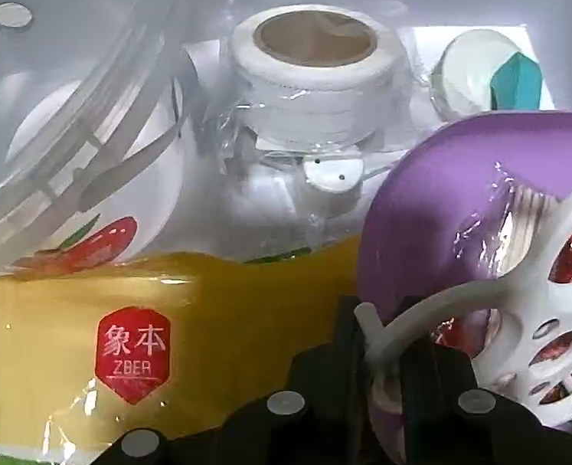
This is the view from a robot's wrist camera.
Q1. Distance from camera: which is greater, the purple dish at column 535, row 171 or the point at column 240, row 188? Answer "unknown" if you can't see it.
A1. the point at column 240, row 188

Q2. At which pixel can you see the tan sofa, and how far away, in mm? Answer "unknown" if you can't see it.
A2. unknown

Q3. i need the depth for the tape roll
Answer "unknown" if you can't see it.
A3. 150 millimetres

